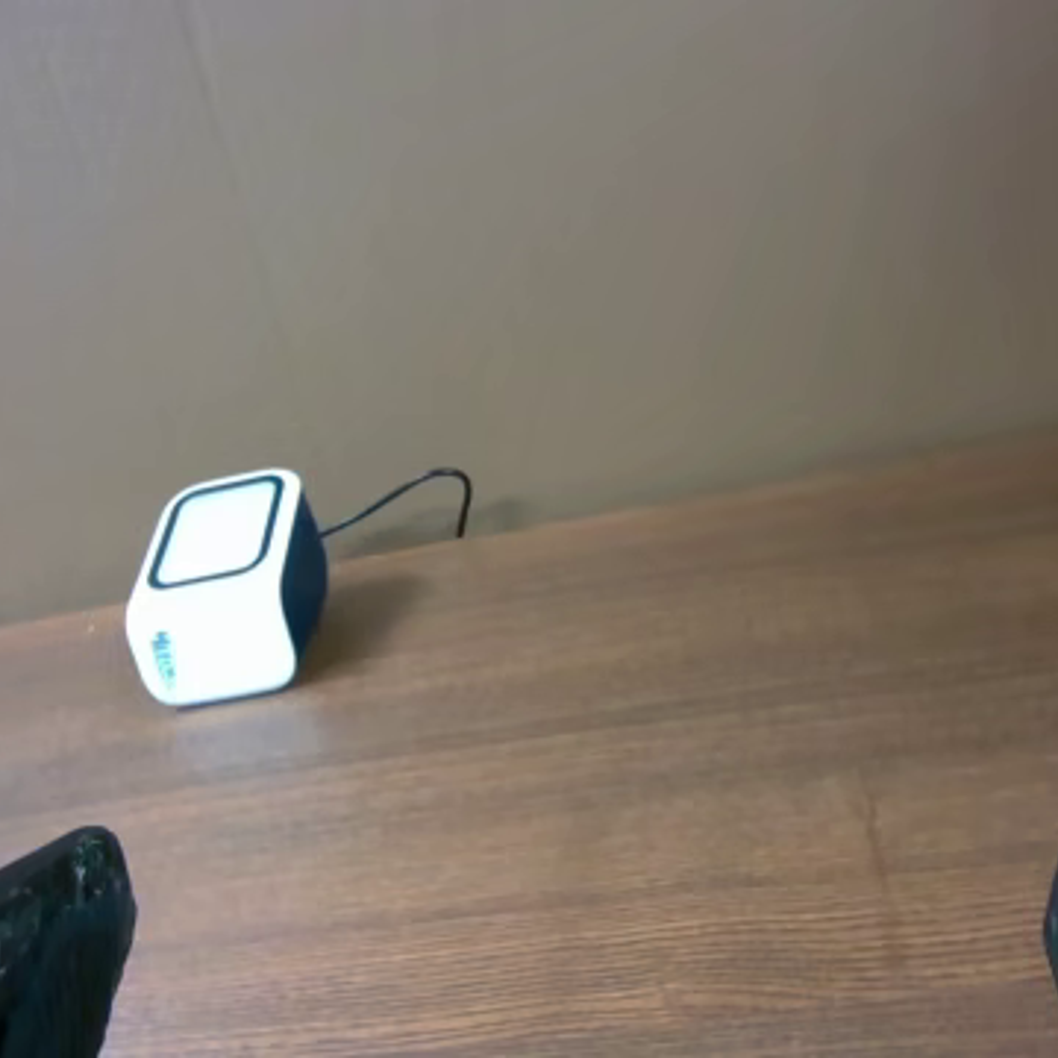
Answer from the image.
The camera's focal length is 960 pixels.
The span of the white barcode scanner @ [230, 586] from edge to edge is 11 cm.
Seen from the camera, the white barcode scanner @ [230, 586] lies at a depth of 51 cm.
